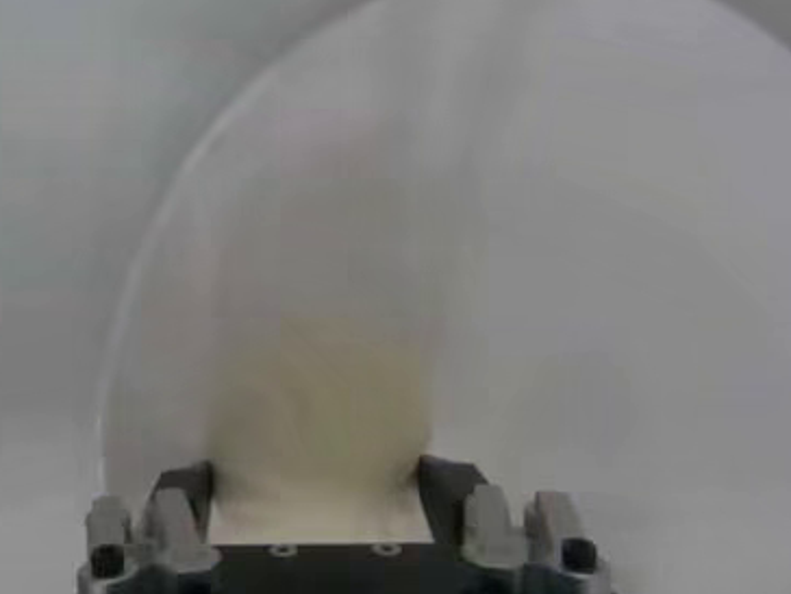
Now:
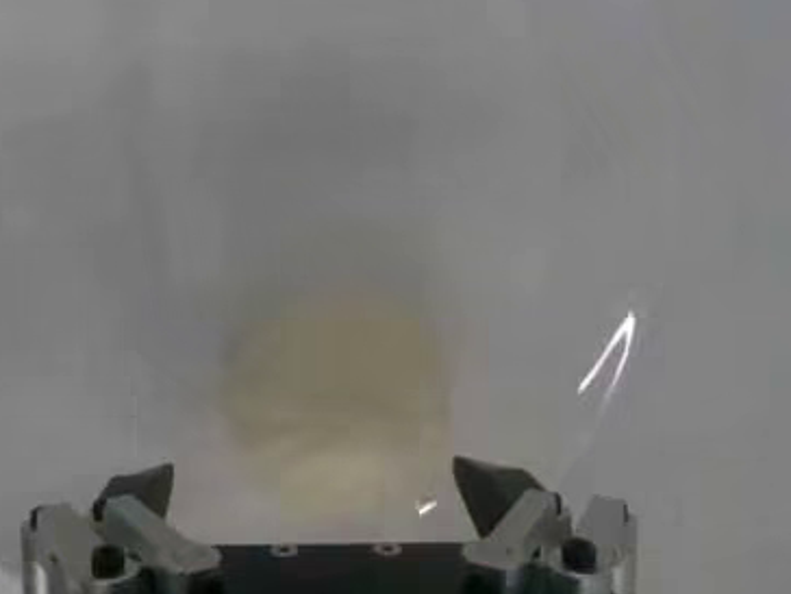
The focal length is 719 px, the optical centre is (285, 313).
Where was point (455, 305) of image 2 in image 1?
[676, 589]
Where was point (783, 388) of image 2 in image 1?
out of view
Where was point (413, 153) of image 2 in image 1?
[666, 438]
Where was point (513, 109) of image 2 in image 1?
[771, 409]
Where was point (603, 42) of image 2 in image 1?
out of view
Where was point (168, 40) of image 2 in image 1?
[466, 307]
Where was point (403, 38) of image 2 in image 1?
[678, 329]
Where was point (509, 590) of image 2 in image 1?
on the gripper
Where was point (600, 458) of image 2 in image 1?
out of view
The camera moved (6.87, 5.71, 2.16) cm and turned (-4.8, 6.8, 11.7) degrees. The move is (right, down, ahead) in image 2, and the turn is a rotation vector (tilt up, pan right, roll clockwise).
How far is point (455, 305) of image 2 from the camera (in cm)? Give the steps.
Same point in image 1: (676, 589)
Lens distortion: small
Without the rotation = (676, 589) rotated by (4.8, -6.8, -11.7) degrees = (602, 440)
Shift in x = 602 - 455 = 147 px
Pixels from centre = 602 - 285 = 317 px
Depth = (focal length · move right - pixels from centre · move ahead) / shift = (719 · 6.87 - 317 · 2.16) / 147 = (4939.53 - 684.72) / 147 = 4254.81 / 147 = 28.9 cm
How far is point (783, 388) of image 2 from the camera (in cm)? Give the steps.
Same point in image 1: out of view, so can't triangulate
Depth ≈ 34.5 cm
